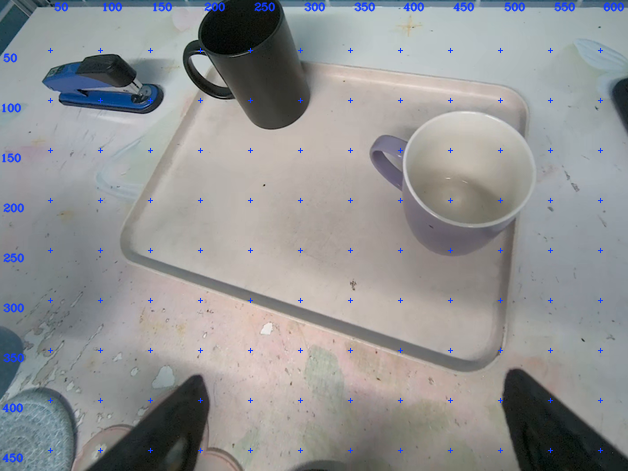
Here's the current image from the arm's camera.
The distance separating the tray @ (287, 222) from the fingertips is 0.227 metres.
